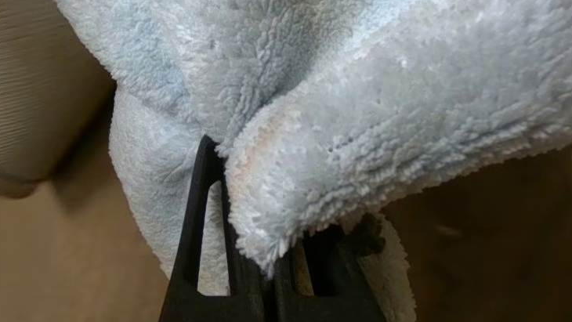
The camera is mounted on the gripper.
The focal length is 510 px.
Prompt: How far is the surface at (5, 303) from me, looking through this camera (centimeters)? Roughly is fine. Say it as you would aloud.
Response: fifty-four centimetres

Prompt: How far off is the surface at (41, 8) from whoever took this picture (centimeters)? Roughly is fine. Say it as you would aloud.
Response: twenty-seven centimetres

Prompt: Of the surface at (121, 286) and the surface at (63, 317), which sits deeper in the scene?
Response: the surface at (63, 317)

